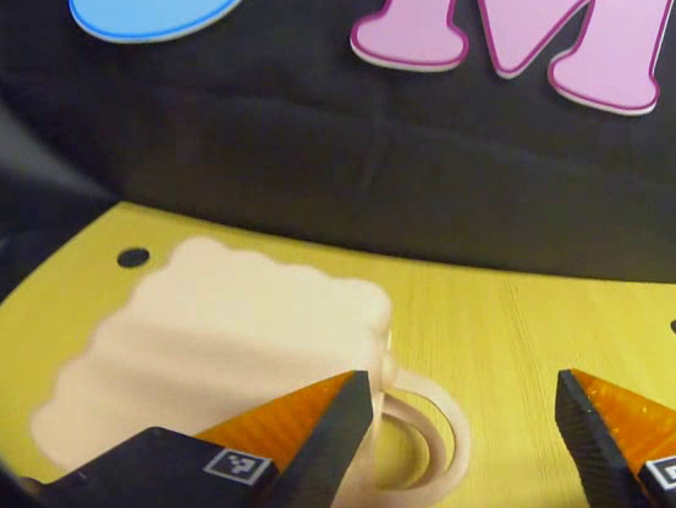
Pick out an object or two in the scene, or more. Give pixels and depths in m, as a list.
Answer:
- wooden table (544, 327): 0.501 m

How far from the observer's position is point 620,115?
0.351 meters

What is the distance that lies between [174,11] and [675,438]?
0.524m

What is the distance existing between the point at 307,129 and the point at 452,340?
1.145 ft

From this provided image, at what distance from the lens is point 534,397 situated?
0.410m

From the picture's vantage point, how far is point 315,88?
1.325ft

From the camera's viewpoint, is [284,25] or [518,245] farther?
[518,245]

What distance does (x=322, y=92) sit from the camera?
0.406 m

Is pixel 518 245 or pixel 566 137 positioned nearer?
pixel 566 137

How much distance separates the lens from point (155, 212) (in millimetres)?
671

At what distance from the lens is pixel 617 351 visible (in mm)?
449

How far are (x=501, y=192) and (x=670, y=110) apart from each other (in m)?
0.259

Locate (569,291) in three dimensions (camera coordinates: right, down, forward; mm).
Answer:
(360, 79, 554)

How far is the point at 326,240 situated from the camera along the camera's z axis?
61.6 cm

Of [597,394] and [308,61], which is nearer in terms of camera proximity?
[597,394]

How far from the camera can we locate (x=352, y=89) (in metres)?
0.398

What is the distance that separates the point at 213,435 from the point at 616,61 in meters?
0.488

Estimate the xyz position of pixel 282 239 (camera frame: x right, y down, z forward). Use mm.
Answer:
(-90, -24, 638)
